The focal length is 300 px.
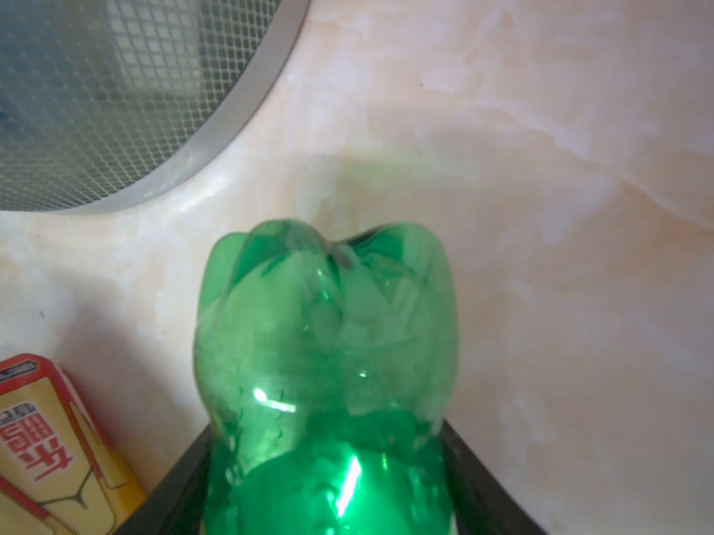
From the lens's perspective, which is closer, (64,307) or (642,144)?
(642,144)

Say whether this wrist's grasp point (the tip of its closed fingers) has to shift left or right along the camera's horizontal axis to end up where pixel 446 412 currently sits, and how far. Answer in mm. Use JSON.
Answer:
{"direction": "right", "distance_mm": 40}

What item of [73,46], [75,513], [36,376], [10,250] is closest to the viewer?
[73,46]

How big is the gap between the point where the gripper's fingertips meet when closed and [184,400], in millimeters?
64

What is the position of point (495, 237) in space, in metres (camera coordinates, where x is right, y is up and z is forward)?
(0.044, 0.009, 0.101)

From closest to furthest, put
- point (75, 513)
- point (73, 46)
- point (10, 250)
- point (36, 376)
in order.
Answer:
point (73, 46)
point (75, 513)
point (36, 376)
point (10, 250)

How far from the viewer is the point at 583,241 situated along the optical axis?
3.87 inches

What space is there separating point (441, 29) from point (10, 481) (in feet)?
0.63

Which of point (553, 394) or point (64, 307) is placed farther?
point (64, 307)

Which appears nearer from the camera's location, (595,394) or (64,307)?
(595,394)

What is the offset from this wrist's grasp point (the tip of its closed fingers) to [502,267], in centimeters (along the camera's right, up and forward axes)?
(5.7, 4.7, 0.5)

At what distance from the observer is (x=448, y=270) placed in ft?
0.34

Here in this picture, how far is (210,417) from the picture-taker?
68 millimetres

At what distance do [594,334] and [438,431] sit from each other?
0.186 feet

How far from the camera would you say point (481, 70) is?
0.332 feet

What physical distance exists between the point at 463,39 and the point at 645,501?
0.14 metres

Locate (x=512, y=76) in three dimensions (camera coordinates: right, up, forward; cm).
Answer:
(5.0, 5.8, 10.0)

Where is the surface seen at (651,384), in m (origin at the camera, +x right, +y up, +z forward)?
(0.083, -0.031, 0.097)

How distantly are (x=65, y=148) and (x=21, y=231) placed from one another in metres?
0.10

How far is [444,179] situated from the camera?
0.338 feet

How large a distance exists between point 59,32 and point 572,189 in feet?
0.45

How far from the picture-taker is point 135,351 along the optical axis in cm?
12.1

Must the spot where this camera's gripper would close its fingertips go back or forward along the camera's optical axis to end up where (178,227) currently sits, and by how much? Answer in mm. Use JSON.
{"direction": "forward", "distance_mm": 21}

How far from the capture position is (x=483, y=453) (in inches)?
4.05

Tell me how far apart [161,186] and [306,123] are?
0.204 ft

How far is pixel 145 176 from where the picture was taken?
0.10m

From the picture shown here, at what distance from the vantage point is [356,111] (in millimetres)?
107
